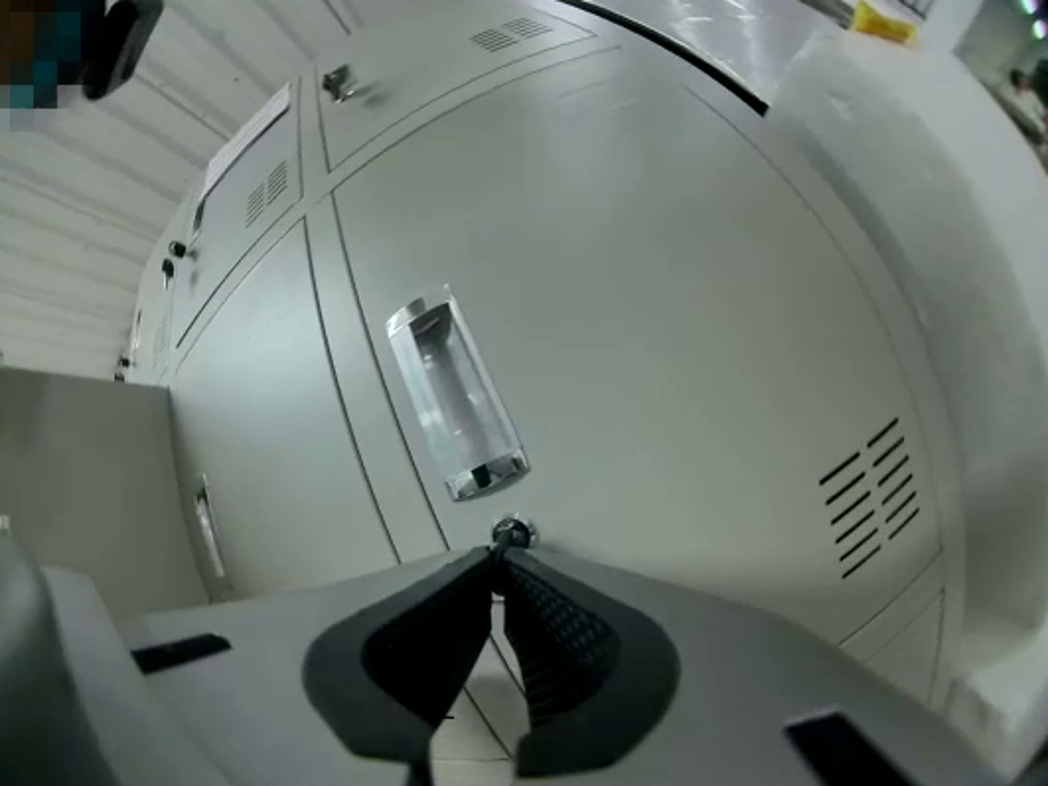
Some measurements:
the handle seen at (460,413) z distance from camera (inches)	6
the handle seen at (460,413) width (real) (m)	0.04
